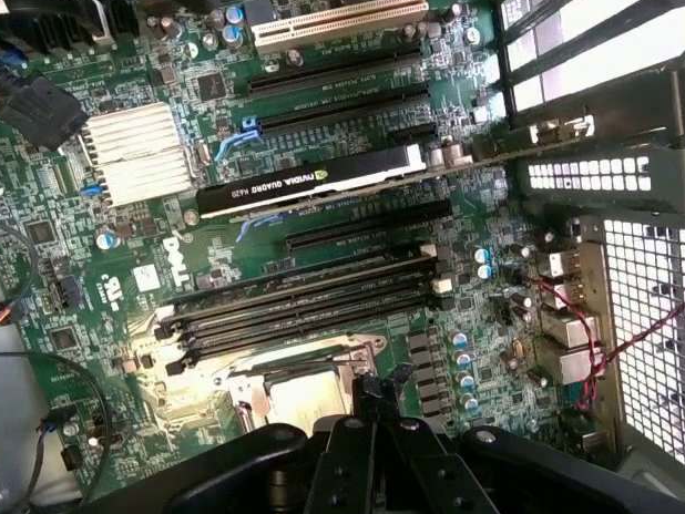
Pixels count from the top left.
What's the distance to the ribbed silver heatsink located at column 142, row 153 from the camera position?
About 8.4 inches.
Range to the black graphics card located at column 308, row 184?
About 6.4 inches.
Give me the depth of the spot at column 404, row 122.
Its depth is about 9.1 inches.
need distance the cpu located at column 302, row 405 to the ribbed silver heatsink located at column 142, row 153
I'd say 6.2 inches.
How far is the spot at column 65, row 320 from where the picture was taken?
Roughly 9.2 inches from the viewpoint.
